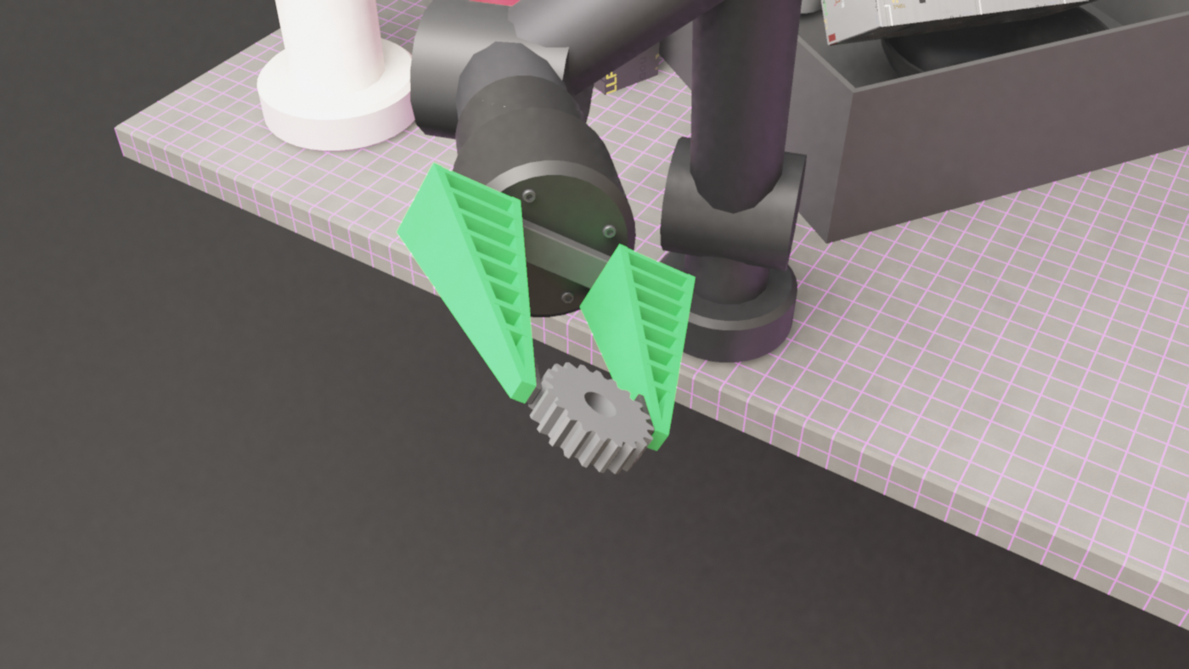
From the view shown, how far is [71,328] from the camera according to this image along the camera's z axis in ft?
6.550

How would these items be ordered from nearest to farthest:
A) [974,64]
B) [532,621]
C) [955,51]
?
[974,64] < [955,51] < [532,621]

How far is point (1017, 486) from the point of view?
0.647m

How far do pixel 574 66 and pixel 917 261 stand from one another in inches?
13.64

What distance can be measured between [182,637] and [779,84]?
50.65 inches

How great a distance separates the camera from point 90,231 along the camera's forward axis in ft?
7.194

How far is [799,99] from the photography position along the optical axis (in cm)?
78.5

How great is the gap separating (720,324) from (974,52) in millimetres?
439

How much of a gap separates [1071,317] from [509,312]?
1.678 ft

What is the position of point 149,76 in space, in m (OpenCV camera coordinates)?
(-0.995, -0.576, 2.597)

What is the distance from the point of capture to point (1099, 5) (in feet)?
3.413

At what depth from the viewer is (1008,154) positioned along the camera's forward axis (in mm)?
817

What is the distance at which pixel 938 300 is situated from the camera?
0.760m

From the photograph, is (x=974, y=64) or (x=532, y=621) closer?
(x=974, y=64)

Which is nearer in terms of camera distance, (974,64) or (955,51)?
(974,64)

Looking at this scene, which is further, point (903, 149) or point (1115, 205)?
point (1115, 205)

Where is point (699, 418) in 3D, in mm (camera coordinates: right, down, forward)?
(167, 133, 1849)

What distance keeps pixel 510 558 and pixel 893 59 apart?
3.238ft

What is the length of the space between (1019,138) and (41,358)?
1.676 m

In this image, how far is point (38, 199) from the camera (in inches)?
89.21

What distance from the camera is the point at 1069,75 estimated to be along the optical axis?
0.788 meters

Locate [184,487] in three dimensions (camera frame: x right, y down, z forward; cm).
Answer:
(-61.5, 23.0, 174.4)

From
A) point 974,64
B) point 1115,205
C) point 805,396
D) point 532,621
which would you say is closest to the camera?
point 805,396
